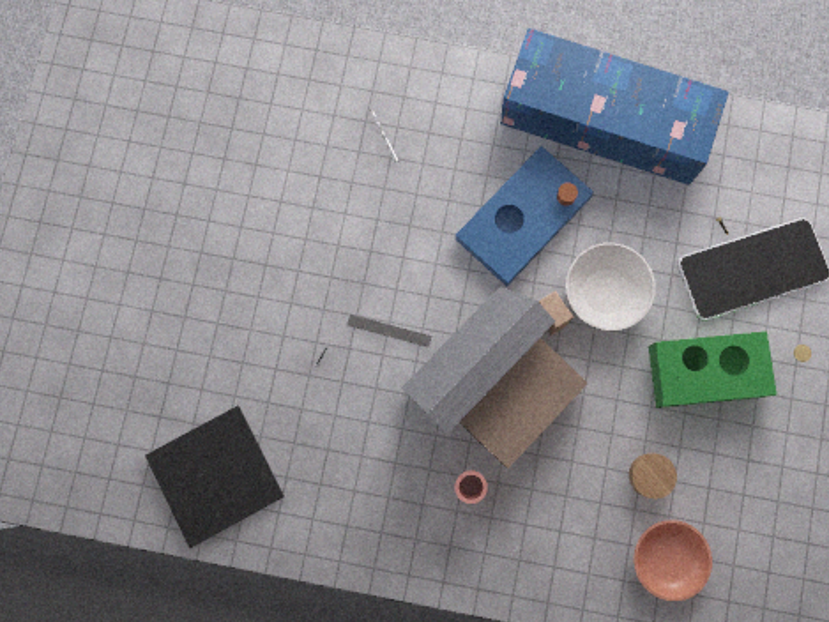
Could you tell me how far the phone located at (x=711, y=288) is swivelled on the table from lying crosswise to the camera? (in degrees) 17 degrees
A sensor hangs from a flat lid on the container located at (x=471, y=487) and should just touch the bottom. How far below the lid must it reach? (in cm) 4.9 cm
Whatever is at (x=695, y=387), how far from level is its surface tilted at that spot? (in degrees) 0 degrees
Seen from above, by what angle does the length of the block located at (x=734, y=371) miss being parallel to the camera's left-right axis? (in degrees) 5 degrees
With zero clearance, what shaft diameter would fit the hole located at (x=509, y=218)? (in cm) 3.2 cm
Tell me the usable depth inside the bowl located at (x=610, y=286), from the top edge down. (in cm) 2.8 cm
